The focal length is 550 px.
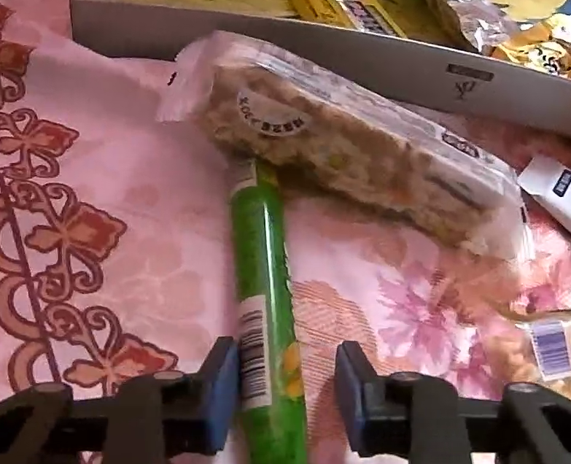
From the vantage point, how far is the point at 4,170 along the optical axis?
18.5cm

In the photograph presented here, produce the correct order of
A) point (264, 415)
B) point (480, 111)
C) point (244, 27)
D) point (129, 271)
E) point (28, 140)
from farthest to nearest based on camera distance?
point (480, 111) > point (244, 27) > point (28, 140) > point (129, 271) > point (264, 415)

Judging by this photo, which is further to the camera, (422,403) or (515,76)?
(515,76)

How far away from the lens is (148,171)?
20.2 cm

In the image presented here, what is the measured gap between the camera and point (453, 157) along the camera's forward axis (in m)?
0.20

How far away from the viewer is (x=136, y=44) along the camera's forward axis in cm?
22.6

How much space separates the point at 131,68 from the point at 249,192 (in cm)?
7.8

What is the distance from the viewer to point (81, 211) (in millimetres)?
184

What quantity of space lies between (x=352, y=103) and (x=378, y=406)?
0.414 ft

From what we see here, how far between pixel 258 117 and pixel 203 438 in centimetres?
12.4

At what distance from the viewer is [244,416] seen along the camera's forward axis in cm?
14.5

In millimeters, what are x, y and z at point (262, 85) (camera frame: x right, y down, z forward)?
(-8, -52, 187)

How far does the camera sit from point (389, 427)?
9.8 cm

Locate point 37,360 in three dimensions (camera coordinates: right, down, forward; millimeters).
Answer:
(-74, 39, 147)

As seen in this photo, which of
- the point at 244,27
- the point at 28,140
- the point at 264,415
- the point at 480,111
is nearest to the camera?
the point at 264,415

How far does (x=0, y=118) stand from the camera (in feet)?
0.65

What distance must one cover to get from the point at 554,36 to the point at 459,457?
0.30m

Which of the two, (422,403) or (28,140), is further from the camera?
(28,140)

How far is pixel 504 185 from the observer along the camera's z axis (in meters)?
0.20

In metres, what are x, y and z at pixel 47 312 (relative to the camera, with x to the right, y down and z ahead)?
(-0.075, 0.026, 0.158)

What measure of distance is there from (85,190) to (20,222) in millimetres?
28

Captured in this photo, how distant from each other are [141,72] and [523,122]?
0.19 meters

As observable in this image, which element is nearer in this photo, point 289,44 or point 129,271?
point 129,271
